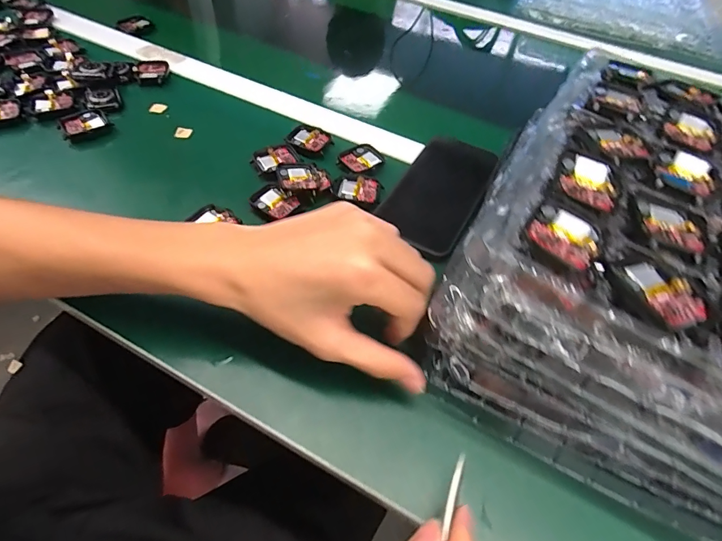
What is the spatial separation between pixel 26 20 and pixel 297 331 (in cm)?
65.0

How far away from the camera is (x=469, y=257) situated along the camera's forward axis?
20.4 cm

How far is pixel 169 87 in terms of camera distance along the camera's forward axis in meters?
0.489

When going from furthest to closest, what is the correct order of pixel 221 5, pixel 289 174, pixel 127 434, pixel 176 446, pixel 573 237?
pixel 221 5, pixel 176 446, pixel 127 434, pixel 289 174, pixel 573 237

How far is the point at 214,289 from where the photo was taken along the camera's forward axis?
0.801 ft

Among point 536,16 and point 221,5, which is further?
point 221,5

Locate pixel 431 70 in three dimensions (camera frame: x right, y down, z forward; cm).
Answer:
(17.9, -50.8, 102.3)

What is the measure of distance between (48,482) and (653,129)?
1.887 feet

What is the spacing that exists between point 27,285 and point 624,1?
0.875 m

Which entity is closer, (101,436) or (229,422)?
(101,436)

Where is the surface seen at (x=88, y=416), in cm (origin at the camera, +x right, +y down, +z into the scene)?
(-27.3, 14.6, 40.2)

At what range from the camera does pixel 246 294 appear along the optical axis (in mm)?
241

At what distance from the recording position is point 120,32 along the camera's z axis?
566 millimetres

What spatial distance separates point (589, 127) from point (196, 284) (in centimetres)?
27.2

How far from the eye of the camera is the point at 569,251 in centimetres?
19.5

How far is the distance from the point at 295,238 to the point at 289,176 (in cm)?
15.7

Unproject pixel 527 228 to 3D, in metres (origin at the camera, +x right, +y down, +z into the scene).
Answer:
(0.083, -0.021, 0.200)

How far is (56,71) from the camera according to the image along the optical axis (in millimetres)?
475

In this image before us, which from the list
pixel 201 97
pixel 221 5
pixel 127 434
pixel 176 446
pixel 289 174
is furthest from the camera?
pixel 221 5

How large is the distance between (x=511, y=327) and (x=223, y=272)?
0.163 meters

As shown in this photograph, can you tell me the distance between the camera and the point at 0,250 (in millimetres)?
241

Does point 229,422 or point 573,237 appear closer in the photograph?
point 573,237

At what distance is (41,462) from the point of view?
0.369m
